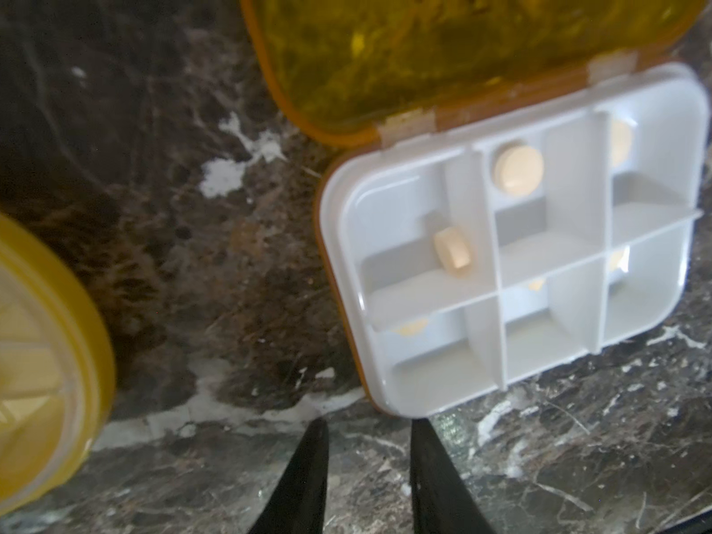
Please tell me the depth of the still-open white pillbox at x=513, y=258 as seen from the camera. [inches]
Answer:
That's 3.1 inches.
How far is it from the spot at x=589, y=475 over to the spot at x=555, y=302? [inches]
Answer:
Around 3.7 inches, point to point.
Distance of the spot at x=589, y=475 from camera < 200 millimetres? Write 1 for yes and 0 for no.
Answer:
1
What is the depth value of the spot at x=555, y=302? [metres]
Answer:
It's about 0.092 metres away.
